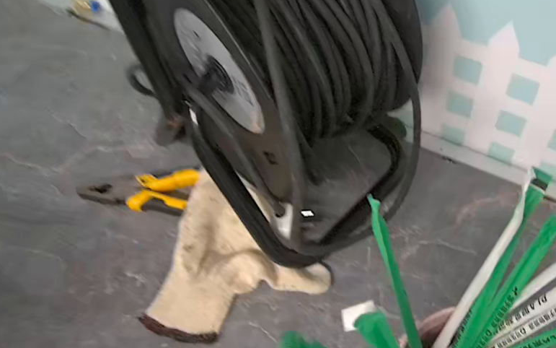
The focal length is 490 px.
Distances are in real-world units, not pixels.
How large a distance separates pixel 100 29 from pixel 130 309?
10.09 inches

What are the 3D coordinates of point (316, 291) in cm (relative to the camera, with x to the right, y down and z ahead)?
(3.2, 8.2, 37.8)

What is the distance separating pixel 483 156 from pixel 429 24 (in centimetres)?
12.6

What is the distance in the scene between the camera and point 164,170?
432mm

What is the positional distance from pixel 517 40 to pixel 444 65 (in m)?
0.075

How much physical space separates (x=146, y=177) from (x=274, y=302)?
14.1 cm

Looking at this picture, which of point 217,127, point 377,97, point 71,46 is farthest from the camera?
point 71,46

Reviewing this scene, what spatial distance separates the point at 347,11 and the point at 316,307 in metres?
0.204

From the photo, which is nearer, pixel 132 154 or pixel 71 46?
pixel 132 154

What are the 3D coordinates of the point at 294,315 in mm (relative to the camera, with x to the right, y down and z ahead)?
(16, 96, 373)

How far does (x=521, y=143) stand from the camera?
43.9 cm

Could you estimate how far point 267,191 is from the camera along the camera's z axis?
364 millimetres

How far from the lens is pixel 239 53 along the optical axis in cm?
27.9

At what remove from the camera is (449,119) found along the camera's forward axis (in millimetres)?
468

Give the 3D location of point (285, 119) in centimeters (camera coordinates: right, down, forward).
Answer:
(0.7, -3.1, 29.4)

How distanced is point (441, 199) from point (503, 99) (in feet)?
0.363

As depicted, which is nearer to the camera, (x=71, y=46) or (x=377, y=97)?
(x=377, y=97)

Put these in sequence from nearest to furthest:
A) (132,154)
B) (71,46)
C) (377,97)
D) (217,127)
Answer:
(377,97) → (217,127) → (132,154) → (71,46)

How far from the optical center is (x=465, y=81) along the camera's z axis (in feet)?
1.423

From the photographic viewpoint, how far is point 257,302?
38.0 centimetres

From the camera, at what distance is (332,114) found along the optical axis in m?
0.313

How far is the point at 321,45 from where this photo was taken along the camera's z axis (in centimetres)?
28.7

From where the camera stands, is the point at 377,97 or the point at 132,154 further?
the point at 132,154
